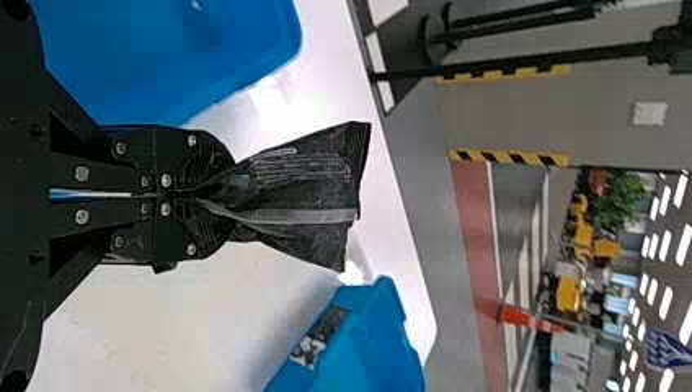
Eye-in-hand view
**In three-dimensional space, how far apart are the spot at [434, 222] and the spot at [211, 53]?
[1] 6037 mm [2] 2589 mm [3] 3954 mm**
2

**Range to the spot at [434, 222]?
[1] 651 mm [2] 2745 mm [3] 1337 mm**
2

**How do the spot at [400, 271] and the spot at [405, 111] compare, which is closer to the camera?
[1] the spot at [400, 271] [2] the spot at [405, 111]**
1

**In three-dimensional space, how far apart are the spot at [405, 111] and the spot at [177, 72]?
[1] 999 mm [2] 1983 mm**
2

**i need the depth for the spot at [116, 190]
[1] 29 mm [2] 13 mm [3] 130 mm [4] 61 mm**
3

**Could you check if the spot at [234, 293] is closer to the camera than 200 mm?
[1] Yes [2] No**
2

